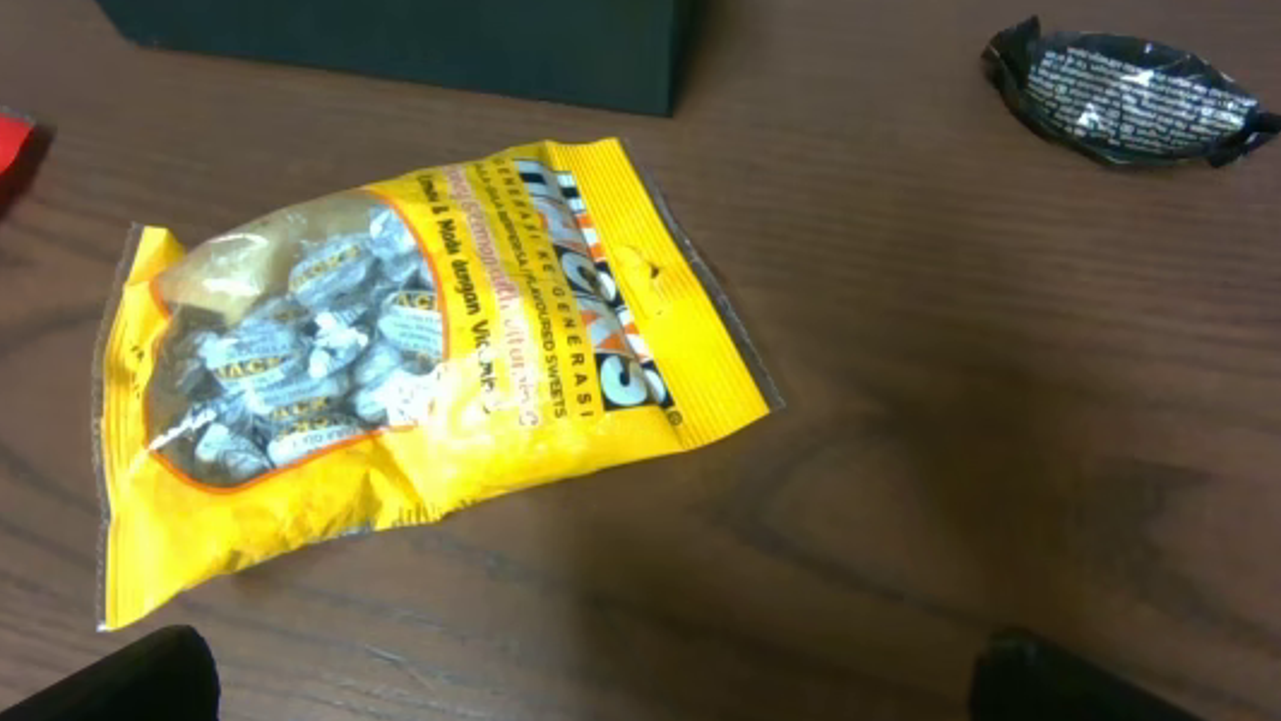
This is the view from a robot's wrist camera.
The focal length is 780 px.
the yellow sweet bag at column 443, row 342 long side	16.5 centimeters.
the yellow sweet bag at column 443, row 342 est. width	8.8 centimeters.
